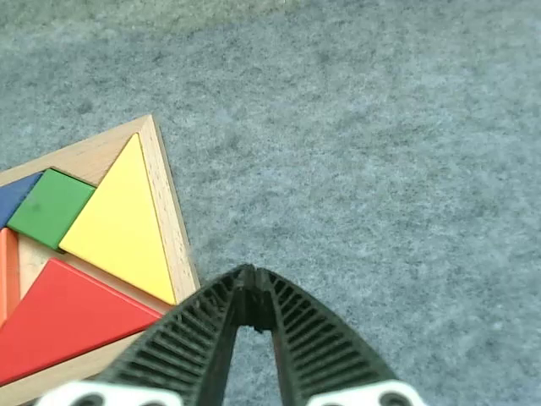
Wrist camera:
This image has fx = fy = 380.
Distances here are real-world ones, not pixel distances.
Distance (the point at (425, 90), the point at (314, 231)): 9.4 cm.
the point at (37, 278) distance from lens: 17.4 cm.
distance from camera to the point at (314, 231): 17.2 cm.
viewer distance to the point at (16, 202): 19.4 cm.
